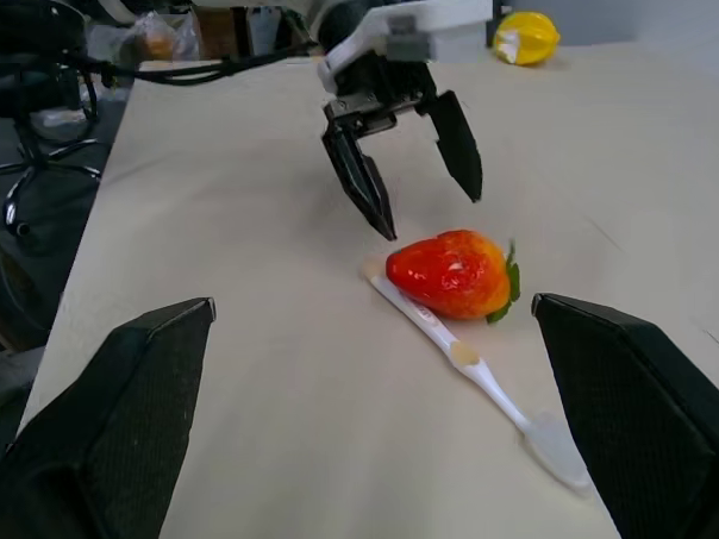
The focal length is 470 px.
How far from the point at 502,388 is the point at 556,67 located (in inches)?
23.85

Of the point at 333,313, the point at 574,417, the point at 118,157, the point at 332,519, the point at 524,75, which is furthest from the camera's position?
the point at 524,75

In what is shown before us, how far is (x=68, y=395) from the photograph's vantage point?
6.1cm

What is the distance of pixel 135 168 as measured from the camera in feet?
1.32

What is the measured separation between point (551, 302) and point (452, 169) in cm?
23.4

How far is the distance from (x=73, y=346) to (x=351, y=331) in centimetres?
15.6

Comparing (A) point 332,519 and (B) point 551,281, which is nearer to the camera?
(A) point 332,519

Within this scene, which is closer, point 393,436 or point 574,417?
point 574,417

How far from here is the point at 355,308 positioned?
0.941 ft

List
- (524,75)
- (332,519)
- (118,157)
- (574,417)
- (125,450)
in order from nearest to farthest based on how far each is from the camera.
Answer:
1. (125,450)
2. (574,417)
3. (332,519)
4. (118,157)
5. (524,75)

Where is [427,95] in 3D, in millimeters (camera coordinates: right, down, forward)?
(43, -109, 293)

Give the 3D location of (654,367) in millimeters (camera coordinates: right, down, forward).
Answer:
(42, 14, 67)

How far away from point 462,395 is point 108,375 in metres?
0.21

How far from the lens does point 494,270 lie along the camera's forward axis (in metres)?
0.26

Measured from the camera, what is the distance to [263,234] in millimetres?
333

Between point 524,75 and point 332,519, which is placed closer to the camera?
point 332,519

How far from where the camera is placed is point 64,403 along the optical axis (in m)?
0.06

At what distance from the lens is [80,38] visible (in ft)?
1.01

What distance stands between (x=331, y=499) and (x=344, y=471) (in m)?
0.01

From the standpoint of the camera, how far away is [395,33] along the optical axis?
22.3 centimetres

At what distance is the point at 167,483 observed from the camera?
0.245 feet

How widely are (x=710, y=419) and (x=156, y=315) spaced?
85 millimetres

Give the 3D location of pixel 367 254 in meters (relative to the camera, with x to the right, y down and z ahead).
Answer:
(0.005, -0.011, 0.322)
